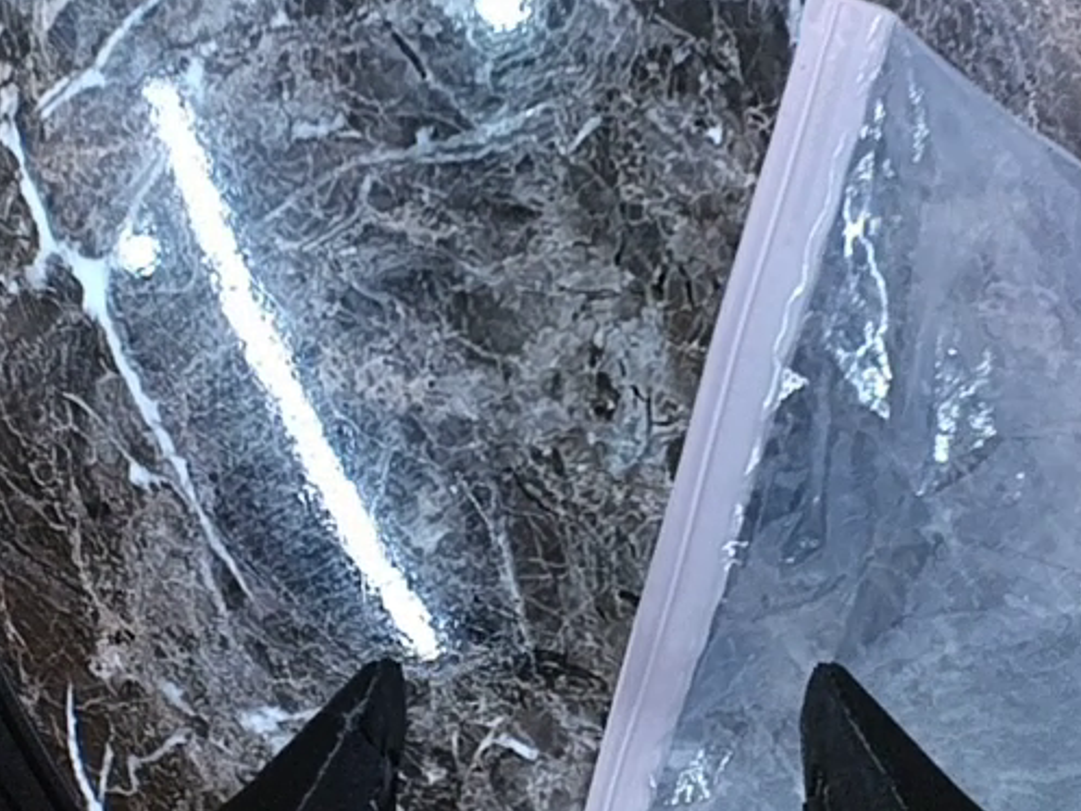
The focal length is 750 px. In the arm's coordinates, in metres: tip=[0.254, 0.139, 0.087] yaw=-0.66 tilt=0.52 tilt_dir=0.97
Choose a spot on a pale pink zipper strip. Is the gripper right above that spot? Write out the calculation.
Pale pink zipper strip: pixel (847, 31)
Spot straight below the gripper: (617, 566)
Offset right in the image ≈ 0.045 m
Offset up in the image ≈ 0.107 m
Image right, in the arm's axes = (cos(yaw), sin(yaw)) = (cos(-0.66), sin(-0.66)) = (0.790, -0.613)
Image up, in the arm's axes = (-sin(yaw), cos(yaw)) = (0.613, 0.790)
Move = offset right × image right + offset up × image up = 0.045 × (0.790, -0.613) + 0.107 × (0.613, 0.790) = (0.101, 0.057) m
Target = tip + move = (0.254, 0.139) + (0.101, 0.057) = (0.355, 0.196) m
Distance to move = √(0.101² + 0.057²) = 0.116 m
Lined up (within 0.02 m)? 0.116 ≥ 0.02, so no
